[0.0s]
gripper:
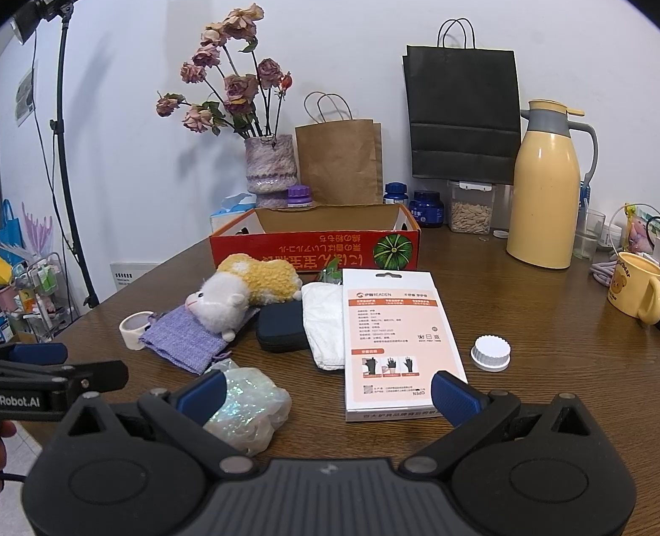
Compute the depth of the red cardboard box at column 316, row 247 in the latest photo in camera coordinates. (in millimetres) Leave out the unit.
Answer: 466
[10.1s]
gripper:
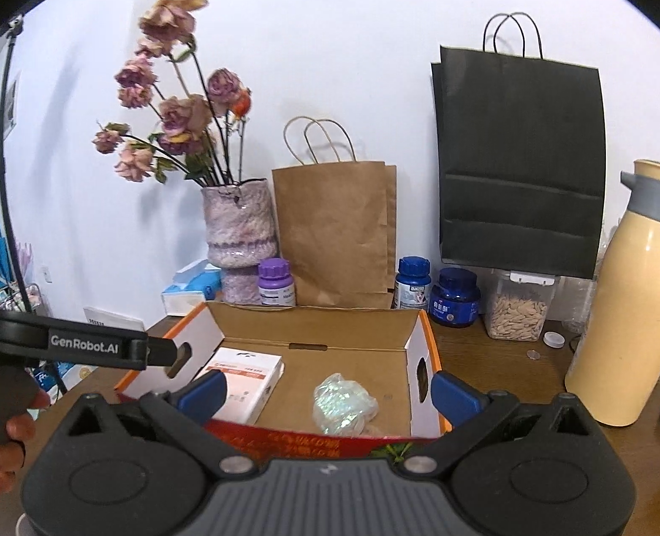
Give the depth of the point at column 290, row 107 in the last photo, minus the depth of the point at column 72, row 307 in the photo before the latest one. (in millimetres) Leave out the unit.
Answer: -822
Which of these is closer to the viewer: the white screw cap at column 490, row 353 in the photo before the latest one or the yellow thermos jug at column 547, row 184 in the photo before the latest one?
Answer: white screw cap
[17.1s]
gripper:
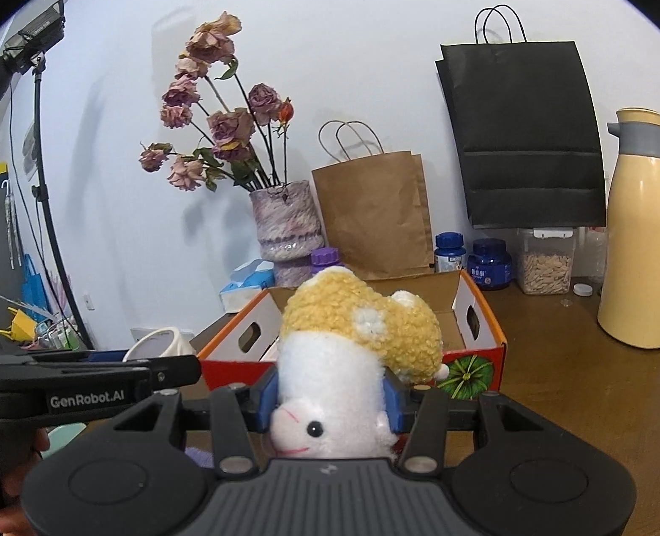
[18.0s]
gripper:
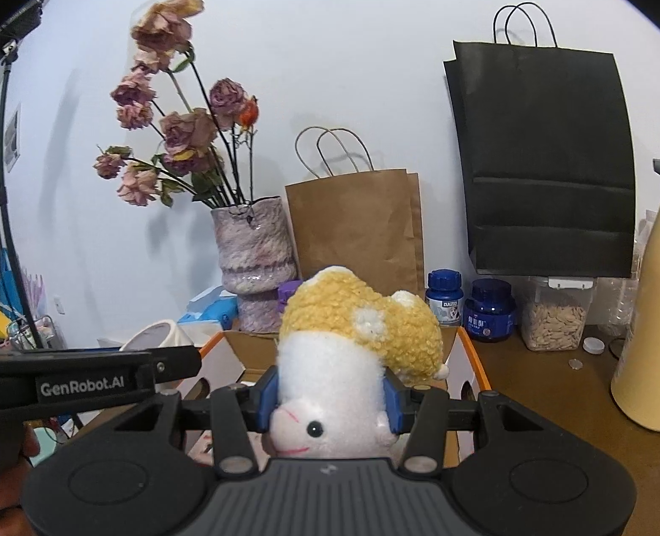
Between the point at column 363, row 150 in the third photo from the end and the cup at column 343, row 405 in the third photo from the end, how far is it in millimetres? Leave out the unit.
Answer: 429
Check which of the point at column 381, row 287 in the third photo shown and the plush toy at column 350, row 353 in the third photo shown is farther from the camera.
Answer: point at column 381, row 287 in the third photo shown
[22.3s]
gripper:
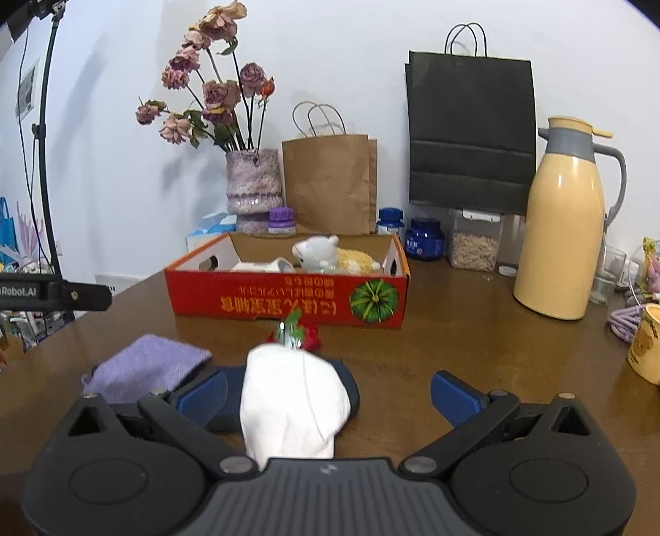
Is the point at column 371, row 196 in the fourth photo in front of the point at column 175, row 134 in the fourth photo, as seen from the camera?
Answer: no
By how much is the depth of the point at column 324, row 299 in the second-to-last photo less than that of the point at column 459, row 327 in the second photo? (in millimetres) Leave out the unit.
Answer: 351
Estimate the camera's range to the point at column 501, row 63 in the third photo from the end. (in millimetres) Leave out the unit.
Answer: 380
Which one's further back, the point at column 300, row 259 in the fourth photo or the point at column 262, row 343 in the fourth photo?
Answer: point at column 300, row 259 in the fourth photo
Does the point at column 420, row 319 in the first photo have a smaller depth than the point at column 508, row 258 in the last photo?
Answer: yes
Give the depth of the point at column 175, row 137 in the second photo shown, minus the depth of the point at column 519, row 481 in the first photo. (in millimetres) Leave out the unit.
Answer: 353
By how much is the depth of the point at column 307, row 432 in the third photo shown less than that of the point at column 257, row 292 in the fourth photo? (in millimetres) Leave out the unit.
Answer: 410
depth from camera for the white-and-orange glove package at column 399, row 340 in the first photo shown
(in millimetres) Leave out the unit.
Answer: 247
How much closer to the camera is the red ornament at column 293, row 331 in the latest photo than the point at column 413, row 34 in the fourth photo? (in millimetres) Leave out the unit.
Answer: 105
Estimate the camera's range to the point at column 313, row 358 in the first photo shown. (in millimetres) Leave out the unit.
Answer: 294
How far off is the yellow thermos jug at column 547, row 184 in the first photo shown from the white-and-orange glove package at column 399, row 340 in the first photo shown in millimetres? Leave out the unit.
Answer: 429
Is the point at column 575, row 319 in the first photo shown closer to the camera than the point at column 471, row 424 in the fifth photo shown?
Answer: no
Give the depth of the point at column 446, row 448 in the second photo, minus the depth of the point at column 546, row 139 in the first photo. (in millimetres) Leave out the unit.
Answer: -367
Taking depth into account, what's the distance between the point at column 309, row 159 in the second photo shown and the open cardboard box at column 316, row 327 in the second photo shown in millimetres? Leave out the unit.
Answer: 312
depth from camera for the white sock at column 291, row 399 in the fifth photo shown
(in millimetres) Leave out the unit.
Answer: 205
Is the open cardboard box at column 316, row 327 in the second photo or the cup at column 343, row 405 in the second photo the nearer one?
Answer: cup
